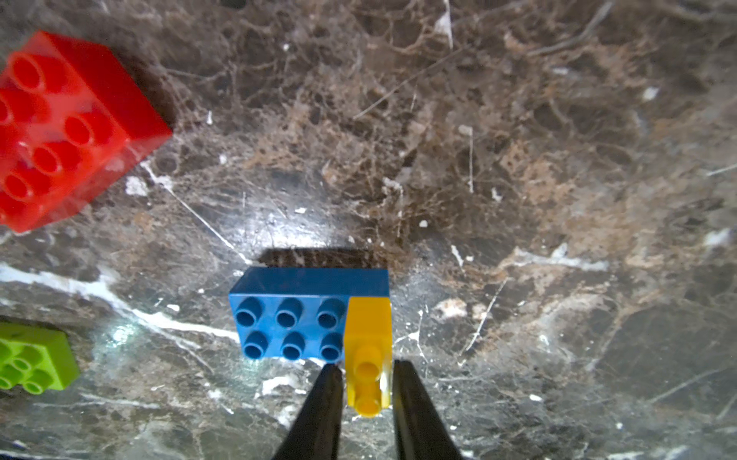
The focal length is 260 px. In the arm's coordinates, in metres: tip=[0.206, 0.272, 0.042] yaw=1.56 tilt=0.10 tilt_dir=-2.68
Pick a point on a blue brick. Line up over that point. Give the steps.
Blue brick: at (291, 318)
Where the gripper would land: (369, 375)
Gap right in the picture ≈ -0.032 m
Gap up in the picture ≈ 0.013 m
Picture right, in the arm's axes = (cos(yaw), sin(yaw)) = (cos(1.56), sin(1.56)) = (0.011, 1.000)
Picture up, in the arm's axes = (-sin(yaw), cos(yaw)) = (-1.000, 0.011)
Move = gap right × picture right + gap up × picture up = -0.032 × (0.011, 1.000) + 0.013 × (-1.000, 0.011) = (-0.013, -0.032) m
Target = tip + move = (0.206, 0.272) + (-0.013, -0.032) = (0.193, 0.240) m
Length of the move = √((-0.013)² + (-0.032)²) = 0.035 m
Lined up to begin with (within 0.02 m)? 0.035 ≥ 0.02, so no
